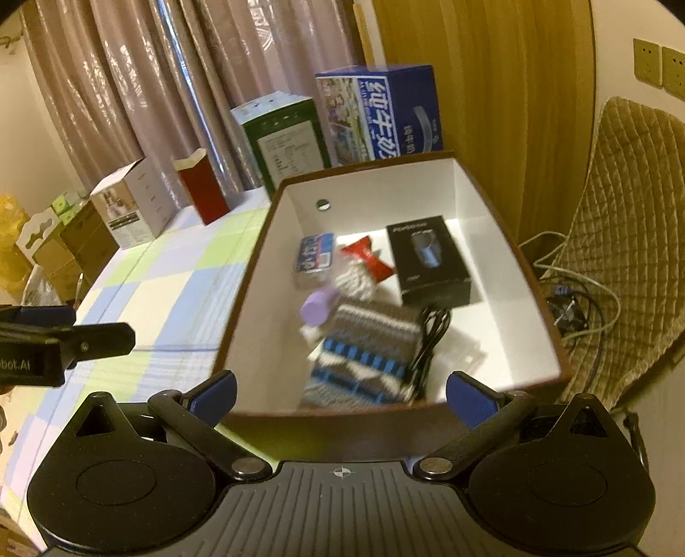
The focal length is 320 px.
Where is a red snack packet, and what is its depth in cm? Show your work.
Location: (360, 250)
Endpoints: (354, 242), (382, 280)
Size in pixels = √((382 - 354)² + (280 - 242)²) = 47 px
Physical size ≈ 6.3 cm
Distance from the camera = focal length · physical size / size in pixels = 320 · 6.3 / 47 = 42.9 cm
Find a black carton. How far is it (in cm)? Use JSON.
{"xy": [429, 264], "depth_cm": 35.1}
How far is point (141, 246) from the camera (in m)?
0.690
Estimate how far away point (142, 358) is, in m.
0.424
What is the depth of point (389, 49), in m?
0.479
